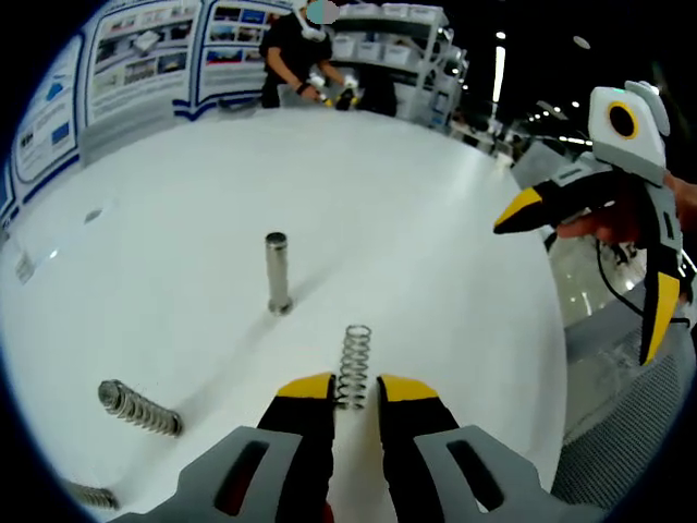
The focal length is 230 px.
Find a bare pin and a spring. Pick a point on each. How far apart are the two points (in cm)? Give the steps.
Bare pin: at (278, 272), depth ~ 12.3 cm
Spring: at (354, 360), depth ~ 12.9 cm
Difference across the image ~ 6.7 cm
Depth difference = 12.9 - 12.3 = 0.6 cm
Total distance = sqrt(difference across the image**2 + depth difference**2) = sqrt(6.7**2 + 0.6**2) = 6.7 cm
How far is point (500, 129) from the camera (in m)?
3.92
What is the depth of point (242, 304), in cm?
14.5
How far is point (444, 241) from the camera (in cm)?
25.0
